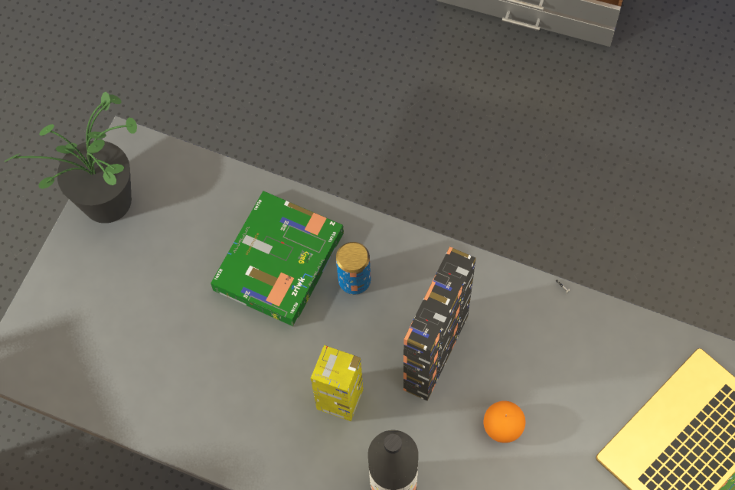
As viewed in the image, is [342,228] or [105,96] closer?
[105,96]

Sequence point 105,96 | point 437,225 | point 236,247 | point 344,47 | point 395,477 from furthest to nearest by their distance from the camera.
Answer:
point 344,47
point 437,225
point 236,247
point 105,96
point 395,477

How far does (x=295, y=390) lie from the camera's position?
8.383 feet

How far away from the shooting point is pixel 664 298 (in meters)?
3.318

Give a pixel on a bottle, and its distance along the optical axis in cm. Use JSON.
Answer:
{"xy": [393, 462], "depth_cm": 221.6}

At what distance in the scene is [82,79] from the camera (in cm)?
361.9

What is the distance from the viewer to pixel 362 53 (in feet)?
11.916

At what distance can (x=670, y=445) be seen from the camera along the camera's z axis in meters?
2.482

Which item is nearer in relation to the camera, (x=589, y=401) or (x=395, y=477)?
(x=395, y=477)

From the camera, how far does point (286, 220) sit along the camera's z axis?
2658 millimetres

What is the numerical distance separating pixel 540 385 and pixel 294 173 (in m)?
1.176

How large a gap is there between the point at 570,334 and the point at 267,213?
2.162 ft

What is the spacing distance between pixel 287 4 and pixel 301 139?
437 millimetres

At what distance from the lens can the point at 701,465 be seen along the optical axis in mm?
2464

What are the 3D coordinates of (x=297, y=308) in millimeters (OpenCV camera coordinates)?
(-139, 127, 2579)

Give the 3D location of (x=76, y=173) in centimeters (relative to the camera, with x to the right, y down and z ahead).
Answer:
(-58.4, -14.3, 261.1)

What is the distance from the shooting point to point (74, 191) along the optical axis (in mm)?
2595

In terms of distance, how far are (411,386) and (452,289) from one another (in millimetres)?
277
